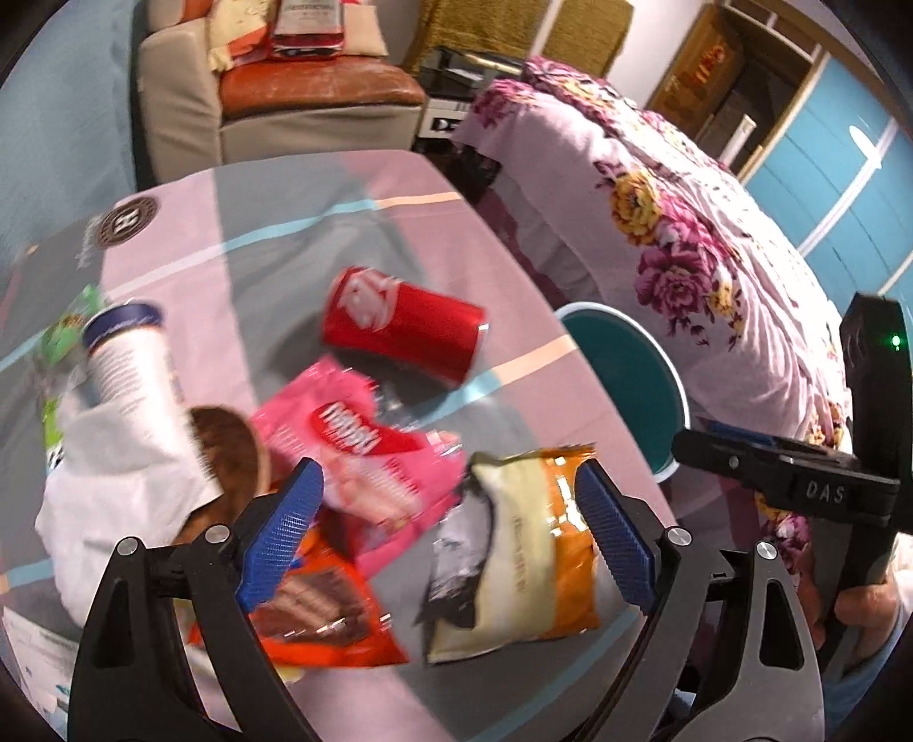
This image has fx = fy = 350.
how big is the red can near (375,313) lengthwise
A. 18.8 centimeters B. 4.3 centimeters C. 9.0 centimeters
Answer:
C
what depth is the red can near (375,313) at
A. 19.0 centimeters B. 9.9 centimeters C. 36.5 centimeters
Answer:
A
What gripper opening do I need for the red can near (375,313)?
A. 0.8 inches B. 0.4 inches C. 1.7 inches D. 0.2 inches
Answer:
C
